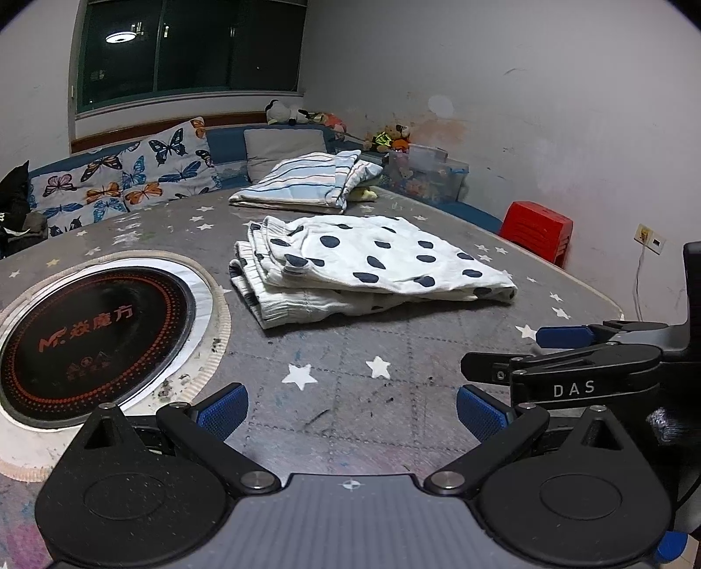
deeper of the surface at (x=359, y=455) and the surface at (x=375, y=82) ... The surface at (x=375, y=82)
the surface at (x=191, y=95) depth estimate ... 74.6 in
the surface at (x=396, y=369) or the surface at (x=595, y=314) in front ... The surface at (x=396, y=369)
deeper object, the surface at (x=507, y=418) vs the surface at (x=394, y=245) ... The surface at (x=394, y=245)
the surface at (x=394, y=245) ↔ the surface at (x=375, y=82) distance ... 87.6 in
